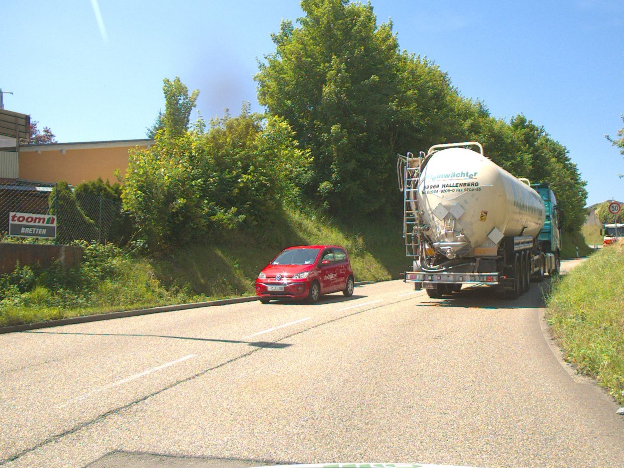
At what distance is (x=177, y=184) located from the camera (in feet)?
64.6

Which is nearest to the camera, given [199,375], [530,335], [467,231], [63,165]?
[199,375]

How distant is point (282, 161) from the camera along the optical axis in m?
26.8

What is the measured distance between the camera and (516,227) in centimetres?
1789

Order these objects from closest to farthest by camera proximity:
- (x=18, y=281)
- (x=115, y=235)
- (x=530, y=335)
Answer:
1. (x=530, y=335)
2. (x=18, y=281)
3. (x=115, y=235)

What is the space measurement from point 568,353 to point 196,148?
16992 mm

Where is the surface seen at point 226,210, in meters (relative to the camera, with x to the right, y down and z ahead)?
(-2.99, -0.79, 22.29)

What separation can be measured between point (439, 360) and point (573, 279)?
7.90 metres

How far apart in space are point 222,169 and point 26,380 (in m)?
15.7

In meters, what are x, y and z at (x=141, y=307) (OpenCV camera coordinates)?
(-3.79, 1.56, 14.23)

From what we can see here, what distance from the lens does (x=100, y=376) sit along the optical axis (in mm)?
7762

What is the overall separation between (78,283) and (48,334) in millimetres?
3163

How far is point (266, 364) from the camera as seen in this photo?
28.2ft

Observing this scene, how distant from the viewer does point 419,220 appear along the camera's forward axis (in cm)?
1529

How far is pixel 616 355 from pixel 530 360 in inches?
56.9

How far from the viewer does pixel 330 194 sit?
1284 inches

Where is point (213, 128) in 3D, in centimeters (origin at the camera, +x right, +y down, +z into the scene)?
(-384, -394, 2472)

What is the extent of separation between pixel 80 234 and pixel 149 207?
2512 millimetres

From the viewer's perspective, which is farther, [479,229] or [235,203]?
[235,203]

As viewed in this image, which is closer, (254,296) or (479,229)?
(479,229)

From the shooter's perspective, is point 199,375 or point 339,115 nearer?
point 199,375

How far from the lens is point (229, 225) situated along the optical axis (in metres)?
21.0

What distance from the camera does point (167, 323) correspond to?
42.5 feet
